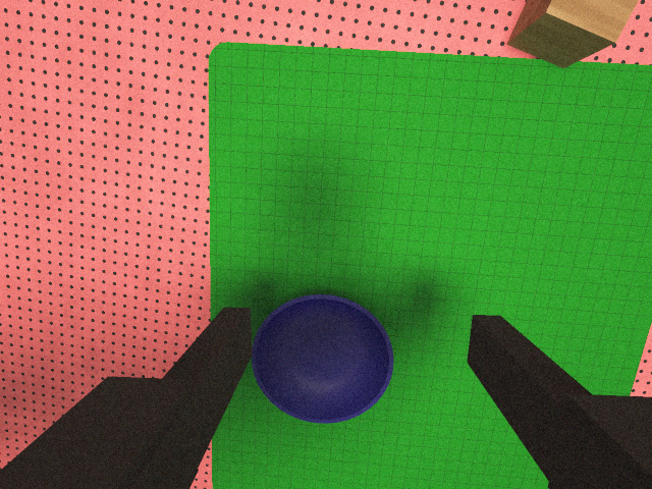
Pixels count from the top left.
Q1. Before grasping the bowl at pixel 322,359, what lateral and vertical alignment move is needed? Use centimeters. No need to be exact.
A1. left: 2 / down: 7

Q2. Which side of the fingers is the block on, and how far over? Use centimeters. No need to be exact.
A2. right: 10

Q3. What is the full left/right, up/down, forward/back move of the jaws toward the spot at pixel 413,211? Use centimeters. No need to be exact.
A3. right: 4 / up: 4 / forward: 9

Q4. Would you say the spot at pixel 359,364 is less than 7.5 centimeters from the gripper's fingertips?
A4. no

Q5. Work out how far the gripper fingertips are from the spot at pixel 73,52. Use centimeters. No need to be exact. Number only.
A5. 25

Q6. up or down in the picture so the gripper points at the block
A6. up

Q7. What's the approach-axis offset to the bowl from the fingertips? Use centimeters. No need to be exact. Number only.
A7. 9

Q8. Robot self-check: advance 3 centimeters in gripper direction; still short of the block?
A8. yes

